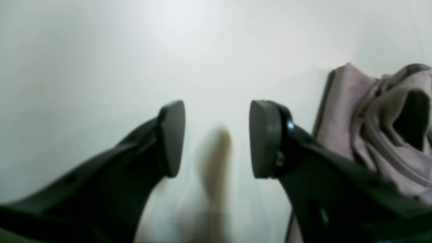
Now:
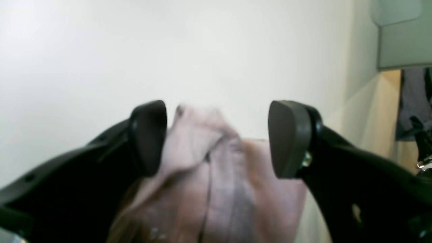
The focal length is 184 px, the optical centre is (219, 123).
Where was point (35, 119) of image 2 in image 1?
[342, 14]
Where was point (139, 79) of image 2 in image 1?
[388, 14]
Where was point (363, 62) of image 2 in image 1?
out of view
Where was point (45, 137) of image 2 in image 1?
[341, 28]
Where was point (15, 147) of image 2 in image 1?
[329, 26]
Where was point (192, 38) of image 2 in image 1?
[418, 0]
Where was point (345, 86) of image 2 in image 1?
out of view
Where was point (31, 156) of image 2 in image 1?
[333, 36]
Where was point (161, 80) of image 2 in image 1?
[396, 20]
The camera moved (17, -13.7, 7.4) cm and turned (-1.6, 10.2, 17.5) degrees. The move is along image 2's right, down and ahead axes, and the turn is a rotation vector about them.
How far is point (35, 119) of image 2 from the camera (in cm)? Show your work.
Same point in image 1: (342, 14)
Lens distortion: small
Corrected for the turn = (342, 14) rotated by (1.6, -10.2, -17.5) degrees = (266, -9)
Parallax in x = 266 - 35 = 231 px
Pixels from centre = 266 - 219 = 47 px
Depth = (focal length · move right - pixels from centre · move ahead) / parallax = (184 · 17 - 47 · 7.4) / 231 = (3128 - 347.8) / 231 = 2780.2 / 231 = 12.0 cm
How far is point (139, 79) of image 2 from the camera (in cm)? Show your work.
Same point in image 1: (388, 14)
Lens distortion: small
Corrected for the turn = (388, 14) rotated by (1.6, -10.2, -17.5) degrees = (303, -17)
Parallax in x = 303 - 139 = 164 px
Pixels from centre = 303 - 219 = 84 px
Depth = (focal length · move right - pixels from centre · move ahead) / parallax = (184 · 17 - 84 · 7.4) / 164 = (3128 - 621.6) / 164 = 2506.4 / 164 = 15.3 cm
